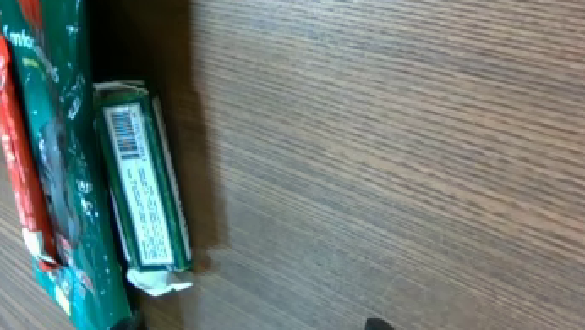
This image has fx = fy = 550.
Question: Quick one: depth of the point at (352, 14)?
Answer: It's 0.202 m away.

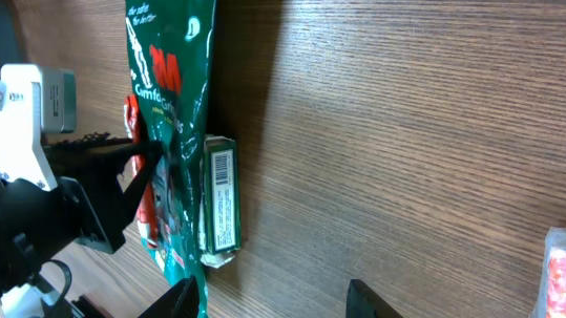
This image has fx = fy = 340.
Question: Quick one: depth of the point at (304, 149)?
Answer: It's 0.227 m away.

